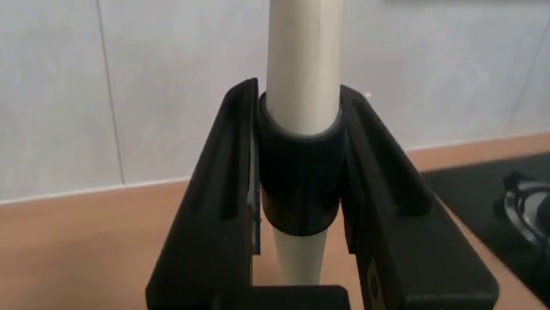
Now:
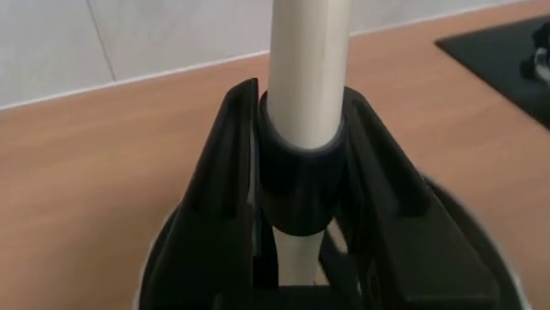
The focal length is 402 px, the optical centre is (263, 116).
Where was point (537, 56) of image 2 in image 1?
[506, 198]
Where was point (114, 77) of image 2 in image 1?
[123, 180]
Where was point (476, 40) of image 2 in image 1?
[454, 175]
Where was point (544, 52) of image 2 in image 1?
[513, 195]
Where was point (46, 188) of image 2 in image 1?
[50, 294]
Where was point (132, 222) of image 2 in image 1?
out of view
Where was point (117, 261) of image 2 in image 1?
out of view
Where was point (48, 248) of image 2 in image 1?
out of view
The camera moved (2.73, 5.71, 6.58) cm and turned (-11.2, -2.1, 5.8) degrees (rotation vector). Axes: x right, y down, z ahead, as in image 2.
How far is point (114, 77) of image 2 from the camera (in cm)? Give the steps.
In image 1: (123, 180)
Lens distortion: small
With the camera's turn undone = (123, 180) rotated by (11.2, 2.1, -5.8) degrees = (144, 113)
Parallax in y = 113 − 77 = 36 px
Pixels from centre = 113 − 116 = -3 px
Depth = (focal length × move down − pixels from centre × move ahead) / parallax = (402 × 5.71 − (-3) × 6.58) / 36 = (2295.42 − (-19.74)) / 36 = 2315.16 / 36 = 64.3 cm
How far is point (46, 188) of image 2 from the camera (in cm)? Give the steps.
In image 1: (50, 294)
Lens distortion: small
With the camera's turn undone = (50, 294) rotated by (11.2, 2.1, -5.8) degrees = (95, 222)
Parallax in x = 95 − 46 = 49 px
Pixels from centre = 95 − 263 = -168 px
Depth = (focal length × move right − pixels from centre × move ahead) / parallax = (402 × 2.73 − (-168) × 6.58) / 49 = (1097.46 − (-1105.44)) / 49 = 2202.9 / 49 = 45.0 cm
